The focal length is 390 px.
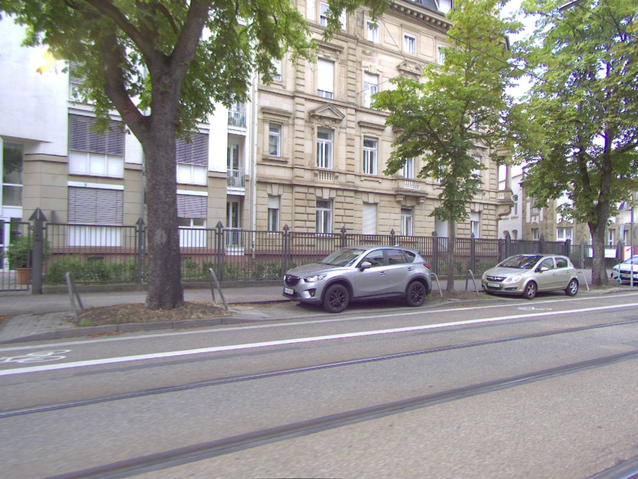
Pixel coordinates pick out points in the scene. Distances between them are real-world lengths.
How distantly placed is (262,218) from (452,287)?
10432 millimetres

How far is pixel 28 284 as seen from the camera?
10574 millimetres

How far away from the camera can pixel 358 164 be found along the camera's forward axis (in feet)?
77.5

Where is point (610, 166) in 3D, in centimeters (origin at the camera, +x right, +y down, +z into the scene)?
(1198, -287, 1671)

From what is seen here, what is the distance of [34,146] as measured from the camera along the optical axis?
15.5 meters

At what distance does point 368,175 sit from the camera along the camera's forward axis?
23979 millimetres

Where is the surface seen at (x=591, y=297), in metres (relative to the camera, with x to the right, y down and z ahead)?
(8.90, 1.83, 13.25)

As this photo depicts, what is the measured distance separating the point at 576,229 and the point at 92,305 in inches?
1521

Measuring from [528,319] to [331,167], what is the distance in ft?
50.6

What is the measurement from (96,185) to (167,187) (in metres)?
10.5

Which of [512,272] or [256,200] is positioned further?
[256,200]

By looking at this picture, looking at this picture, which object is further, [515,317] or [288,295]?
[288,295]

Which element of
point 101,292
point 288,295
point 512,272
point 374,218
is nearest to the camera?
point 288,295

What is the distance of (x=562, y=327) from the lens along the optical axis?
771 centimetres

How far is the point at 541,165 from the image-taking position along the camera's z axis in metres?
19.3

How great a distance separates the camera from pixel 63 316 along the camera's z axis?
7.77m

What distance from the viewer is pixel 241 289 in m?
12.6

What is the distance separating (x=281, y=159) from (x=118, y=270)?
11.2 m

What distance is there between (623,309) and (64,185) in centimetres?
1973

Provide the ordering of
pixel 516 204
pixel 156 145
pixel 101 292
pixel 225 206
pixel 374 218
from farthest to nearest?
pixel 516 204 > pixel 374 218 > pixel 225 206 > pixel 101 292 > pixel 156 145

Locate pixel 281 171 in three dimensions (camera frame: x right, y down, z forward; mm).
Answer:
(-2023, -3551, 21128)

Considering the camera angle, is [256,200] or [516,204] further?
[516,204]

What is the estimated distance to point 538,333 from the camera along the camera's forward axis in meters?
7.32
